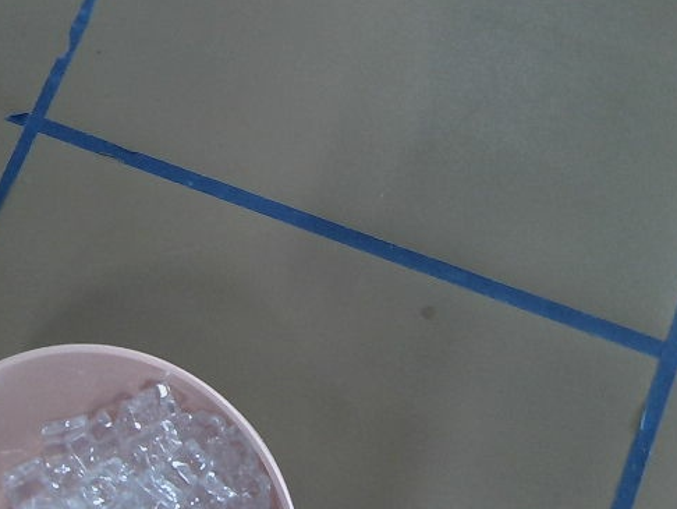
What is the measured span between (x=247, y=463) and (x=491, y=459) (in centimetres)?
13.3

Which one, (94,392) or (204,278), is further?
(204,278)

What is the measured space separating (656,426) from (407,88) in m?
0.236

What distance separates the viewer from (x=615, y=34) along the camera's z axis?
387 mm

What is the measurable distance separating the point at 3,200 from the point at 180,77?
136 mm

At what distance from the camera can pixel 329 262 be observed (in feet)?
1.245

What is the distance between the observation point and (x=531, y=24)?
1.287ft

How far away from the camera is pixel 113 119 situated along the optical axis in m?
0.403

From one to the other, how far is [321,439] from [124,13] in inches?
11.66

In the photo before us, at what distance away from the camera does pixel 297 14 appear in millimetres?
405

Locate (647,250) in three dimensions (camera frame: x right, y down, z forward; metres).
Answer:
(0.173, -0.002, 0.367)

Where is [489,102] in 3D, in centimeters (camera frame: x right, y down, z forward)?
(9.0, -9.1, 38.7)

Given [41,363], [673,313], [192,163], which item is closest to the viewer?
[41,363]

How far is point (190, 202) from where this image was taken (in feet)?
1.284

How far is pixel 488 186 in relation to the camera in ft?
1.244

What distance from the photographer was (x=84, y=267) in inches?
15.35

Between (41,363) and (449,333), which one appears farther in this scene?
(449,333)

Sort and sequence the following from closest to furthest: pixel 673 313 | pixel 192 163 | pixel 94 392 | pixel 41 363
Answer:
pixel 41 363 → pixel 94 392 → pixel 673 313 → pixel 192 163

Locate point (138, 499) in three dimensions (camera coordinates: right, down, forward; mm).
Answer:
(-101, 124, 324)

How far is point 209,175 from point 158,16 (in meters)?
0.113

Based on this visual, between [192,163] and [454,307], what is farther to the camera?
[192,163]

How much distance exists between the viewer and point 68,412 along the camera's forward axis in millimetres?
339

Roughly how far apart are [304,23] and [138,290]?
195mm
